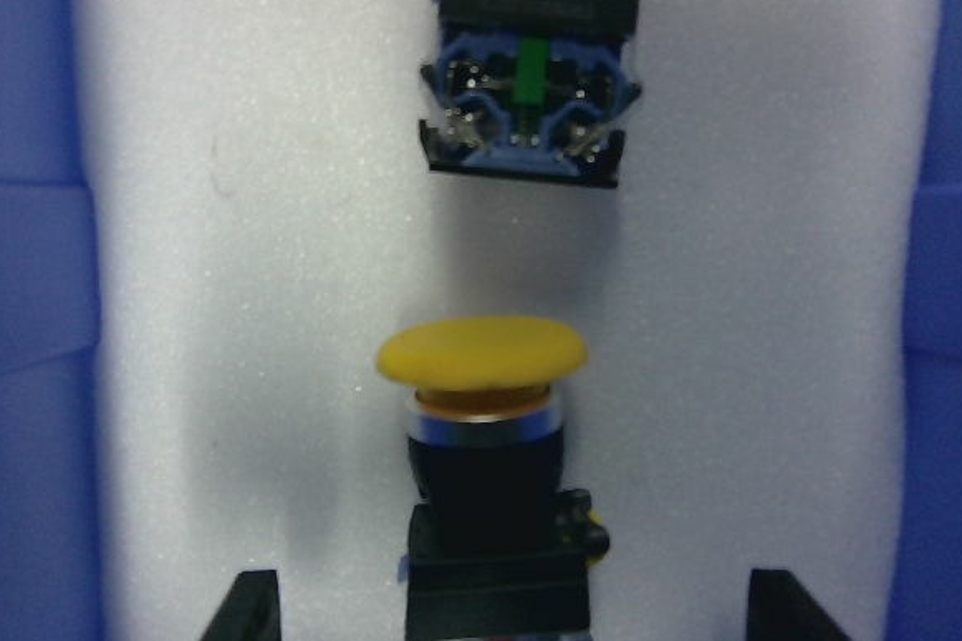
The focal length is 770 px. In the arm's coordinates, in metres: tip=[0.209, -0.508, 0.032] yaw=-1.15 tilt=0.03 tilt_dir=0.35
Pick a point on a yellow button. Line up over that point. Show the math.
Yellow button: at (466, 355)
Going straight down, the gripper lands at: (520, 584)
Gap right in the picture ≈ -0.010 m
Gap up in the picture ≈ 0.049 m
Picture right, in the arm's axes = (cos(yaw), sin(yaw)) = (cos(-1.15), sin(-1.15)) = (0.408, -0.913)
Picture up, in the arm's axes = (-sin(yaw), cos(yaw)) = (0.913, 0.408)
Move = gap right · picture right + gap up · picture up = -0.010 · (0.408, -0.913) + 0.049 · (0.913, 0.408) = (0.041, 0.029) m
Target = tip + move = (0.209, -0.508) + (0.041, 0.029) = (0.250, -0.479) m
Length of the move = √(0.041² + 0.029²) = 0.050 m
Already lined up (within 0.02 m)? 0.050 ≥ 0.02, so no
